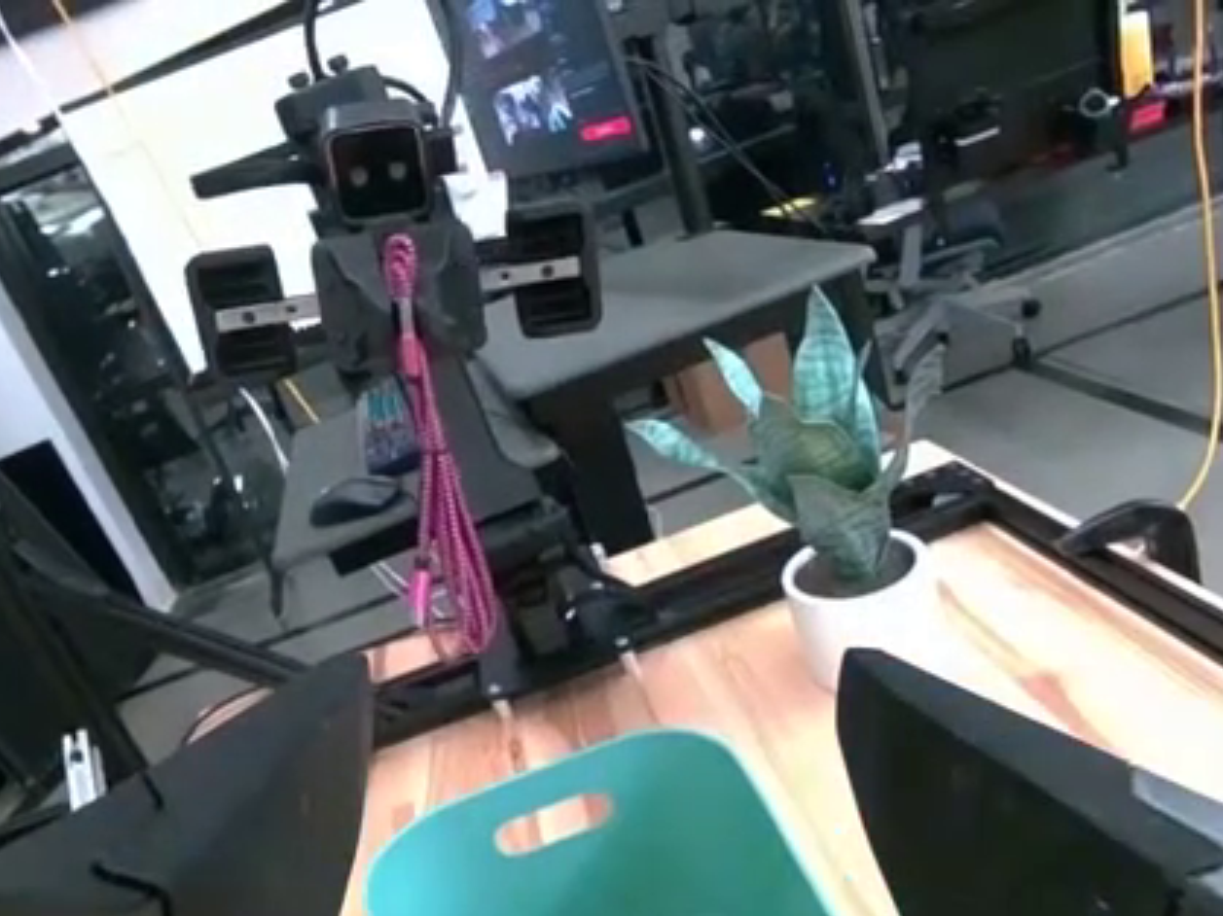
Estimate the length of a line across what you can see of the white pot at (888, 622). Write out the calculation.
True span ≈ 9.1 cm
Edge pixels: (795, 626), (934, 582)
Span in the image = √((934 - 795)² + (626 - 582)²) = 146 px
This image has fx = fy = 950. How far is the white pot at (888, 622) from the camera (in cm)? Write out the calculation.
Distance from the camera = focal length × true span / span in the image = 950 × 9.1 / 146 = 59.2 cm
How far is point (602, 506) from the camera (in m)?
1.12
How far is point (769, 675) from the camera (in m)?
0.68
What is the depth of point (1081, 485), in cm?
236.6
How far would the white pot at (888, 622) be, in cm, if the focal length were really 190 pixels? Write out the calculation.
Distance from the camera = focal length × true span / span in the image = 190 × 9.1 / 146 = 11.8 cm
